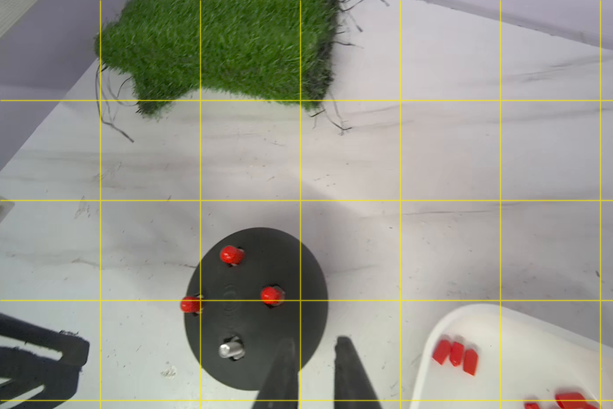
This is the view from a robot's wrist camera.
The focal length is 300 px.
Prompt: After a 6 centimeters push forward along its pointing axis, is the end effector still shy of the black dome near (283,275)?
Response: yes

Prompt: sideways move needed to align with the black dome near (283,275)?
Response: left 2.2 centimeters

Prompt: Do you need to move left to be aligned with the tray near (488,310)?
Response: no

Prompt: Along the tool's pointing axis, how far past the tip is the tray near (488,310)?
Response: approx. 9.7 centimeters

